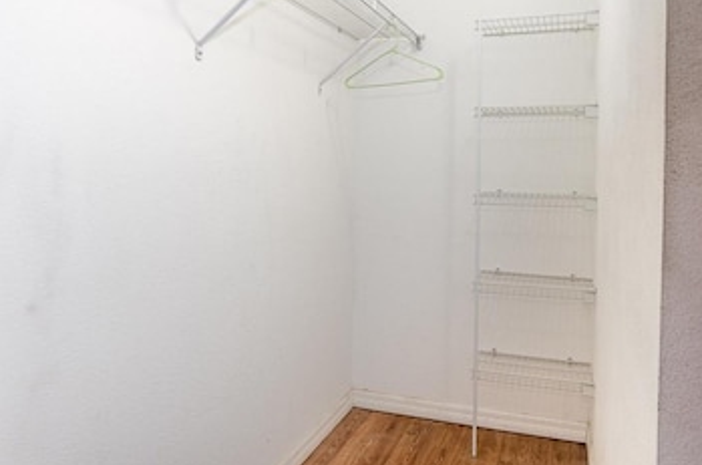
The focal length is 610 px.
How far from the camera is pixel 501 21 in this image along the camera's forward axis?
9.35ft

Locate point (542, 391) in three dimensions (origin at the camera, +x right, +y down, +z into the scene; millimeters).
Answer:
(877, 724, 3044)

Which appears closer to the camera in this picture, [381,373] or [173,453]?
[173,453]

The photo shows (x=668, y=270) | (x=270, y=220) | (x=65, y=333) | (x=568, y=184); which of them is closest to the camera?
(x=668, y=270)

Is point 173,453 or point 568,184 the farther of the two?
point 568,184

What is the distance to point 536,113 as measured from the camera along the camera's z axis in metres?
2.85

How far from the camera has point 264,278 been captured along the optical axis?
88.8 inches

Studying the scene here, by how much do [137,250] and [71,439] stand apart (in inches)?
17.9

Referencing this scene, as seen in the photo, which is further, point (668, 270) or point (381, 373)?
point (381, 373)

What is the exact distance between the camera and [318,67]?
2.65 metres

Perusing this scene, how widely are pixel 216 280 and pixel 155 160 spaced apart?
0.48 m

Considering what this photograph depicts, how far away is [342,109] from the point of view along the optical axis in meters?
2.96

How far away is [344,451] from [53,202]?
6.36 ft

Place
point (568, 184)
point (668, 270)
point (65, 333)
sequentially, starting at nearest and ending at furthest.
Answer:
point (668, 270)
point (65, 333)
point (568, 184)

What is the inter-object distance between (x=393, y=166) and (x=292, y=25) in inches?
39.7

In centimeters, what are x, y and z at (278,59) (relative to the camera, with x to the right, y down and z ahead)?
(-28, -66, 226)

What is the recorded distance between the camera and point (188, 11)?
169 cm

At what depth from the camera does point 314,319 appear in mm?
2757

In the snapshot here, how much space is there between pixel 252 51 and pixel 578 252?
176 centimetres

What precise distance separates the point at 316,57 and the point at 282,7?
0.41m

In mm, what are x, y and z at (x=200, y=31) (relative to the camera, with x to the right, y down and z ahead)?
(-455, -604, 1757)

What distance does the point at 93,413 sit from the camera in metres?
1.46

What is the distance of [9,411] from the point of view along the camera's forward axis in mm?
1227
